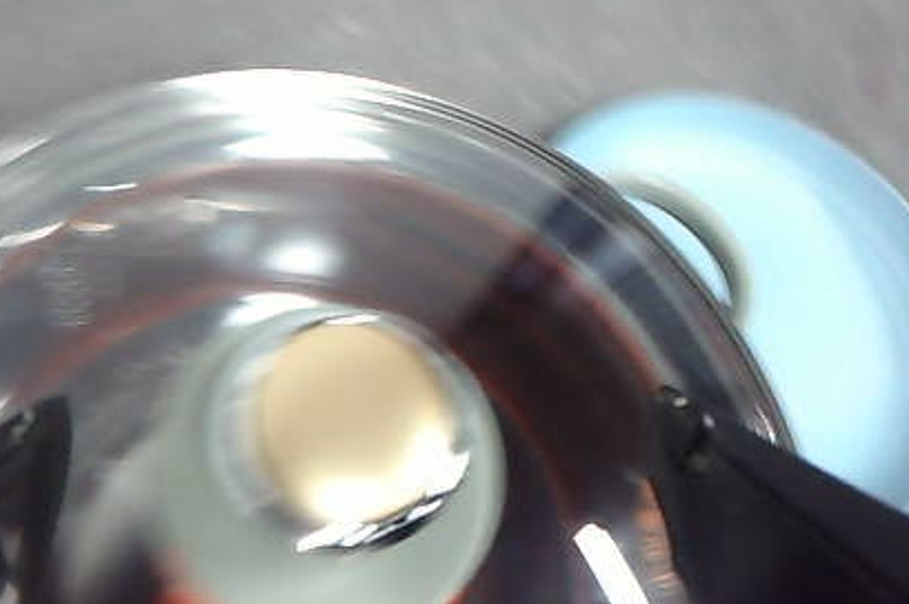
Please say if the lid located at (416, 565) is on the left or right of the tool.
right
Please say if the blue plate located at (836, 280) is on the left or right of the tool.
right
Project the fingertip-to-blue plate located at (836, 280) vector onto the approach axis: how long is it (millimeters)?
298 millimetres
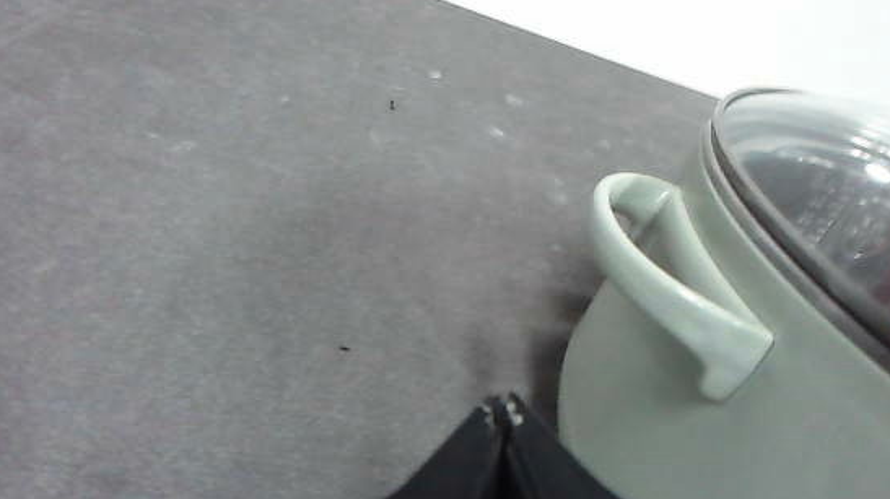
Please say if the lid located at (889, 203) is on the left or right of the tool.
right
Project the fingertip-to-lid located at (889, 203) vector onto the approach axis: how long is it (millimeters)?
197 millimetres
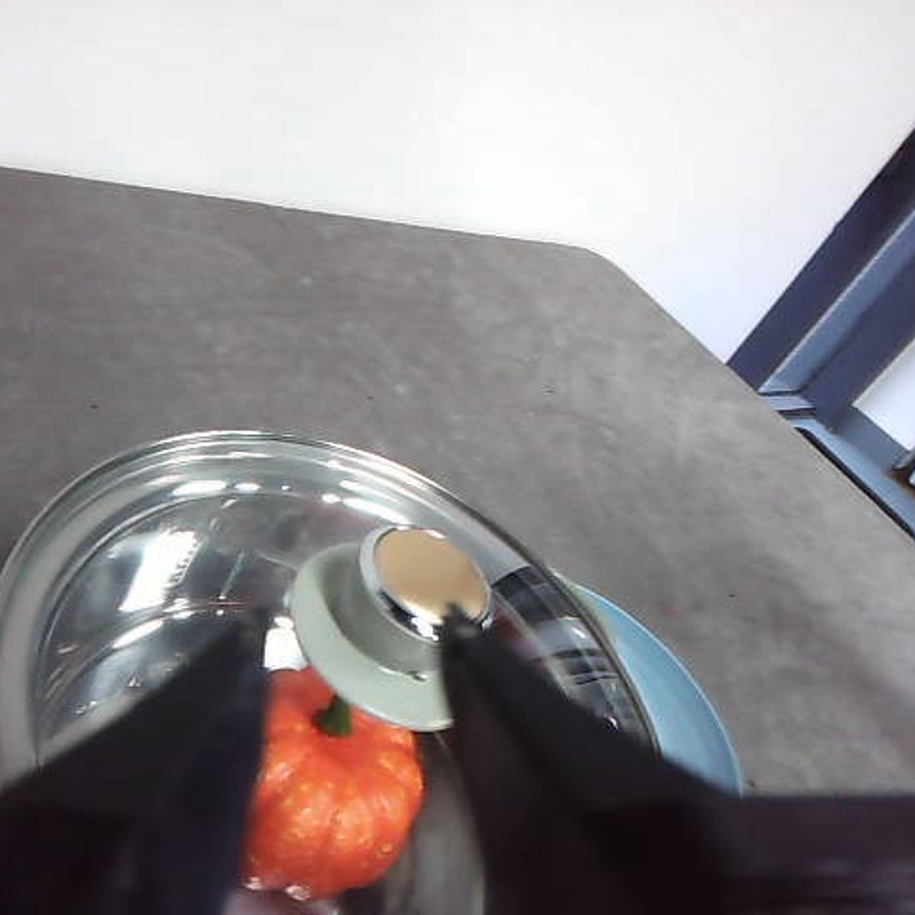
Please say if the lid located at (121, 580) is on the left or right of the tool.
left
Project the fingertip-to-lid located at (121, 580) vector onto the approach axis: how long is it (millimeters)?
172 millimetres
